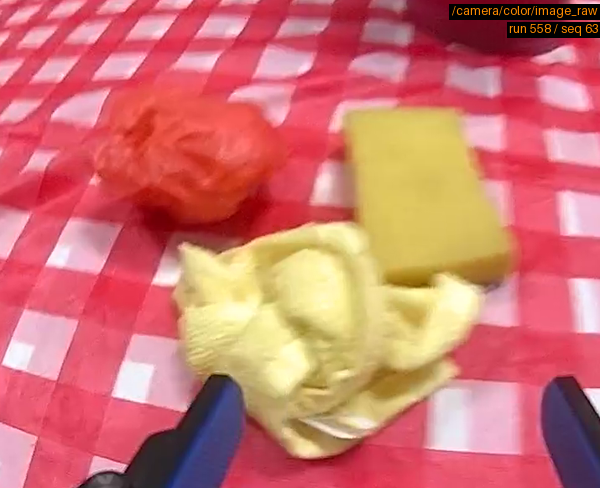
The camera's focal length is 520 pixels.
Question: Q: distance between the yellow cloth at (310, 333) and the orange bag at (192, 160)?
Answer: around 3.5 in

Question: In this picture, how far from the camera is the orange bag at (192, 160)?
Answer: around 7.9 in

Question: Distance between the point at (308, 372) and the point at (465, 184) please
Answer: around 4.6 in

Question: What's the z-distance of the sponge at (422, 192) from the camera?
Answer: around 8.5 in

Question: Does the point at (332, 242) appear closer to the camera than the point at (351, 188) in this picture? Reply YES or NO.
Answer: YES

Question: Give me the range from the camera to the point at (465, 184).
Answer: around 8.6 in

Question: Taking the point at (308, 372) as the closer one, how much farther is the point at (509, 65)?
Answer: around 6.4 in

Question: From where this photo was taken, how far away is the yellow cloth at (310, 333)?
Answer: around 6.1 in

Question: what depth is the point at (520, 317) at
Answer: around 7.8 in

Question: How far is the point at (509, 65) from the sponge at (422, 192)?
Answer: around 6.6 in

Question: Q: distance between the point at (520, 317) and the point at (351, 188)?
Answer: around 4.1 in

